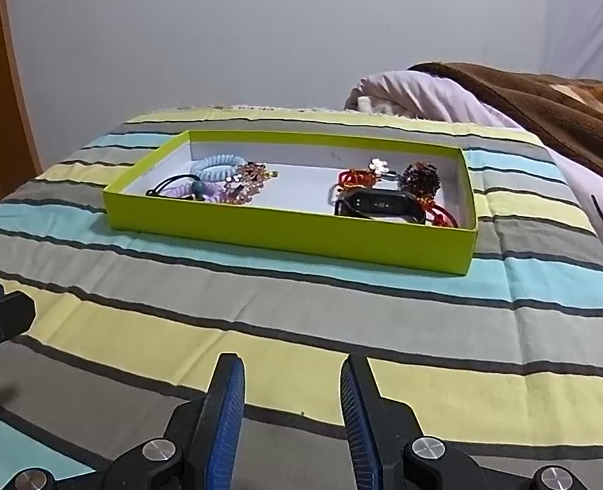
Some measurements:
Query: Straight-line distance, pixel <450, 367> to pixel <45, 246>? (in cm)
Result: 31.7
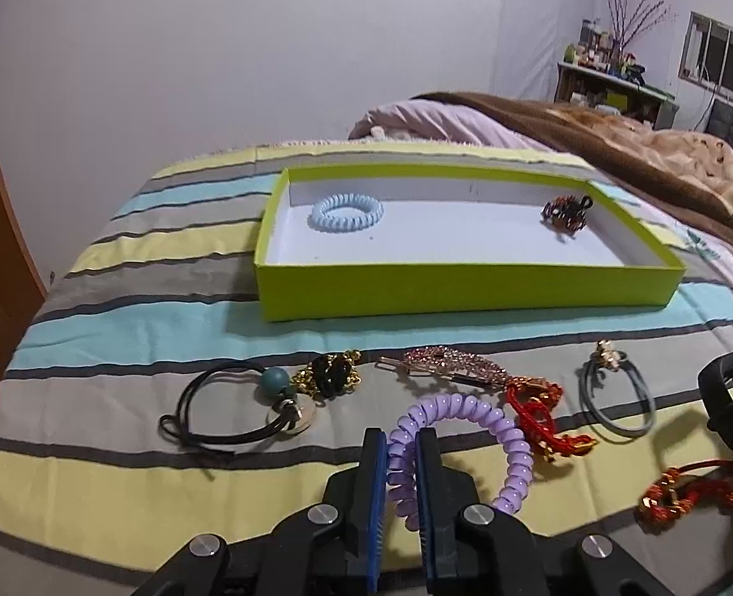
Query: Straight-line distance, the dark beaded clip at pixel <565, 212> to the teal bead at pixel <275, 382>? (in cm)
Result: 26.2
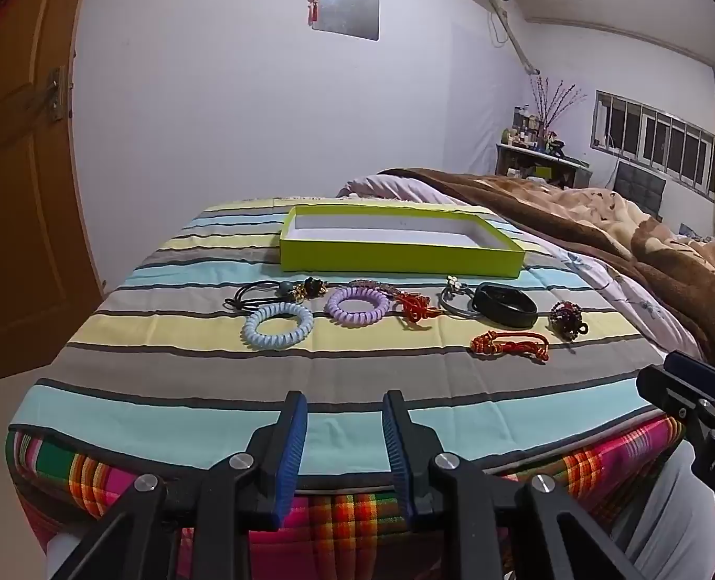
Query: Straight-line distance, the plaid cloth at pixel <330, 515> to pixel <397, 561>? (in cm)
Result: 4.6
